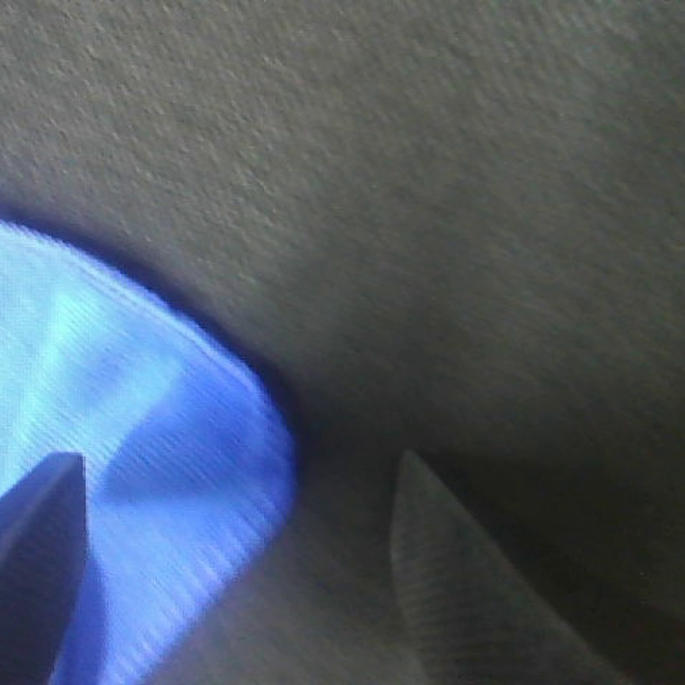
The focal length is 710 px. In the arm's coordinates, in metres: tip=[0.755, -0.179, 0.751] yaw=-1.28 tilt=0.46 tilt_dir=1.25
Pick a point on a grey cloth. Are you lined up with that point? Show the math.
Grey cloth: at (427, 206)
Spot straight below the gripper: (257, 488)
Error right in the image ≈ 0.028 m
Error up in the image ≈ 0.050 m
Image right, in the arm's axes = (cos(yaw), sin(yaw)) = (cos(-1.28), sin(-1.28)) = (0.287, -0.958)
Image up, in the arm's axes = (-sin(yaw), cos(yaw)) = (0.958, 0.287)
Move = error right * image right + error up * image up = 0.028 * (0.287, -0.958) + 0.050 * (0.958, 0.287) = (0.056, -0.012) m
Target = tip + move = (0.755, -0.179) + (0.056, -0.012) = (0.811, -0.191) m
Length of the move = sqrt(0.056^2 + (-0.012)^2) = 0.057 m
Lined up (within 0.02 m)? 0.057 >= 0.02, so no
